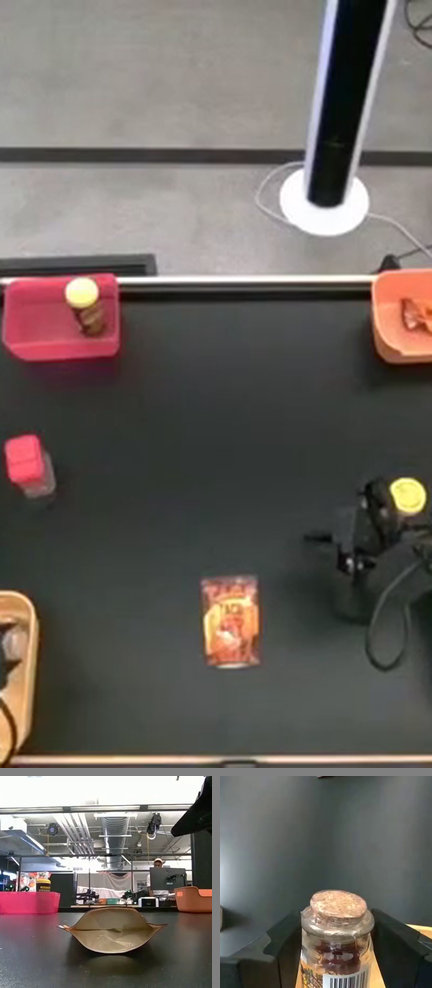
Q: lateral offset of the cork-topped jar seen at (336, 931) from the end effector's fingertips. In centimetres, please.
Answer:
0.2 to the left
